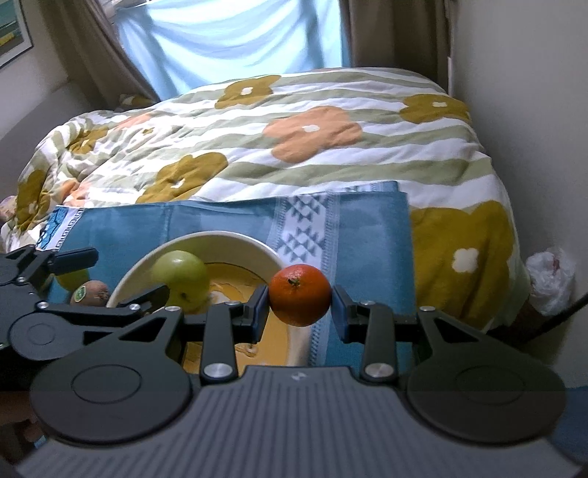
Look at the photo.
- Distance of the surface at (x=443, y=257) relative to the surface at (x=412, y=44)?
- 110.9cm
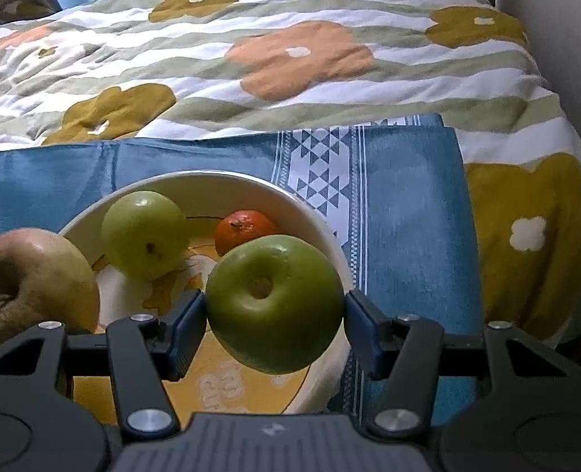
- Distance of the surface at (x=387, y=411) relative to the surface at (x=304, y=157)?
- 27.5cm
